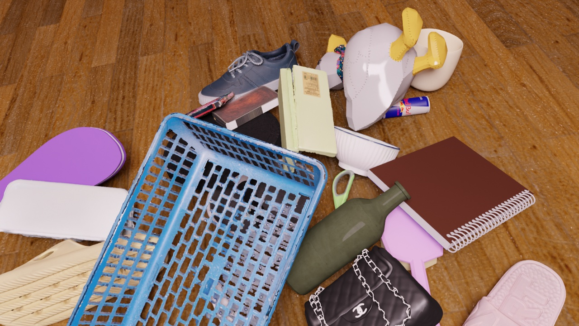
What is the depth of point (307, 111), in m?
0.674
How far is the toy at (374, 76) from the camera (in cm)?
76.7
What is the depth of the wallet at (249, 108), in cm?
79.6
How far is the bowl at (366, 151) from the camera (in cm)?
70.7
